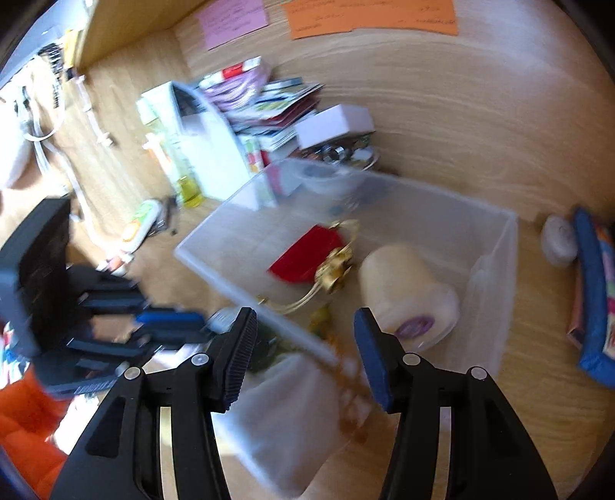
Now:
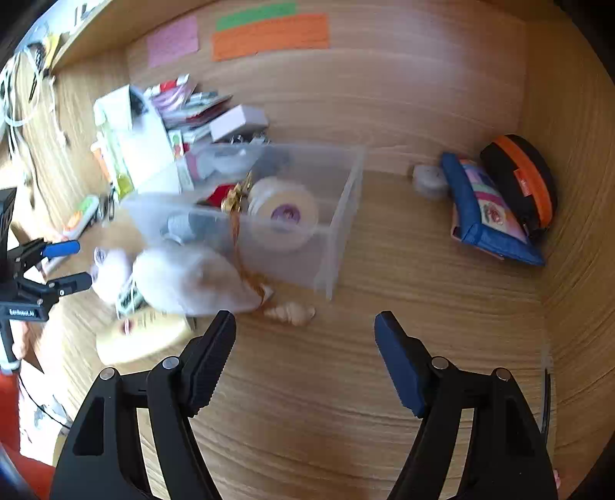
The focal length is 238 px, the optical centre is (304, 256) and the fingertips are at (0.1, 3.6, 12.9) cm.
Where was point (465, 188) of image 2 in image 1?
[599, 289]
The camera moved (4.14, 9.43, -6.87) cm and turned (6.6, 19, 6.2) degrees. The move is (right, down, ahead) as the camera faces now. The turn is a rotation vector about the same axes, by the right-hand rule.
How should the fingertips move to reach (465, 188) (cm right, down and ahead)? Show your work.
Match in image 1: (599, 289)
Lens distortion: too large to triangulate
Depth by eye ≈ 22.8 cm
Right of the camera ≈ 19.2 cm
Down from the camera ≈ -8.1 cm
From the fingertips = (right, down, depth) − fingertips = (19.2, -8.1, 22.8) − (0.1, 3.6, 12.9) = (19.1, -11.7, 9.9) cm
Between the fingers? no
